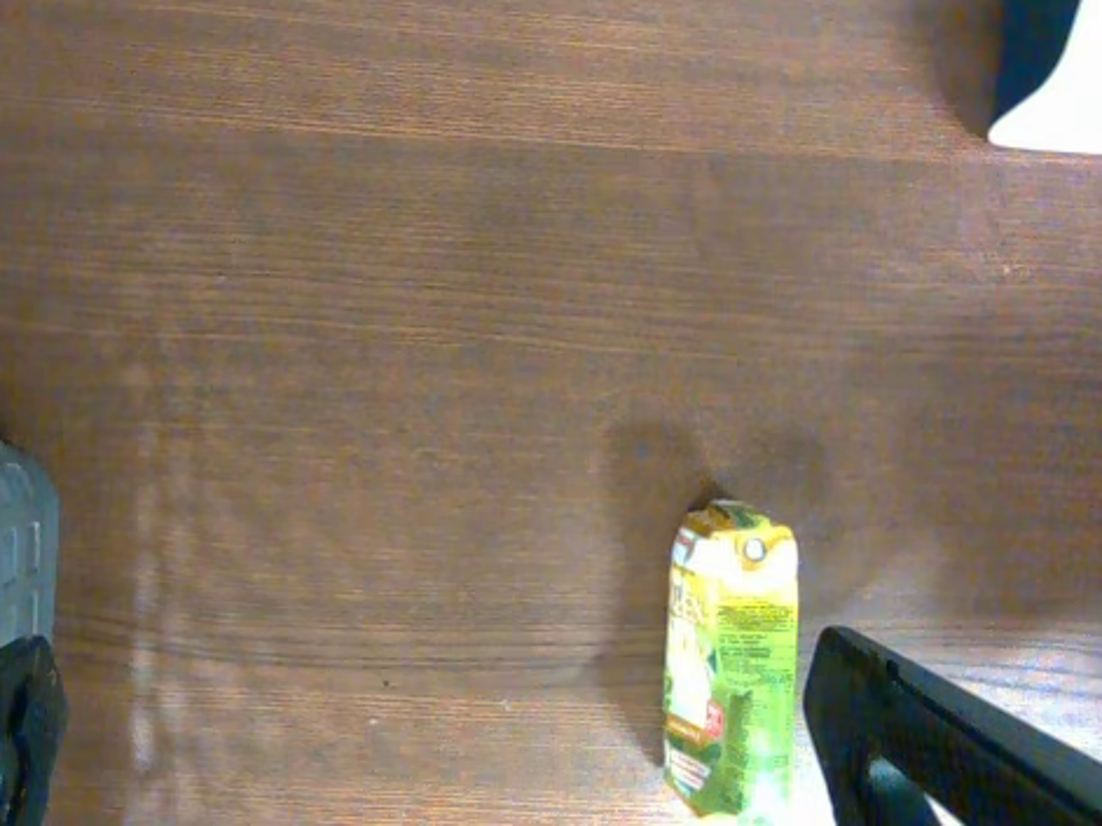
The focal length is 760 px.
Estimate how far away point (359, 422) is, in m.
0.386
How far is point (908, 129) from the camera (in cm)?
39.2
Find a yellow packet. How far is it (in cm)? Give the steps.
Pixel: (731, 625)
Endpoints: (665, 660), (794, 664)
Span in pixels = √((794 − 665)² + (664 − 660)²) = 129 px
True span ≈ 6.1 cm
Distance = focal length × true span / span in pixels = 760 × 6.1 / 129 = 35.9 cm
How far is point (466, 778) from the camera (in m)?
0.382
